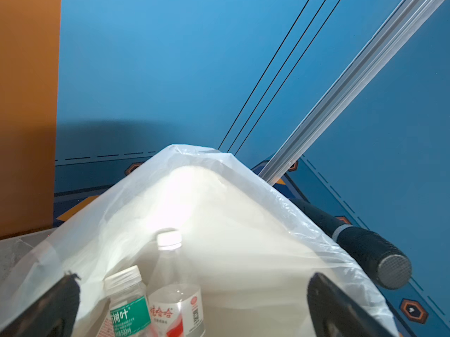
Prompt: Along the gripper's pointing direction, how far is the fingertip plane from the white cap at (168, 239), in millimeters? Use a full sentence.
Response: The forward distance from the fingertips along the tool axis to the white cap at (168, 239) is 118 millimeters.

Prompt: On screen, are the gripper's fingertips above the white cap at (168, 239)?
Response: No.

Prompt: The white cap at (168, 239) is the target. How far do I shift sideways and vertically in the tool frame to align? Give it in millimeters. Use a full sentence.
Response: The in-plane displacement from the gripper axis to the white cap at (168, 239) amounts to 24 millimeters left and 94 millimeters down.

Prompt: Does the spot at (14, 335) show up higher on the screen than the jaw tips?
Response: No.

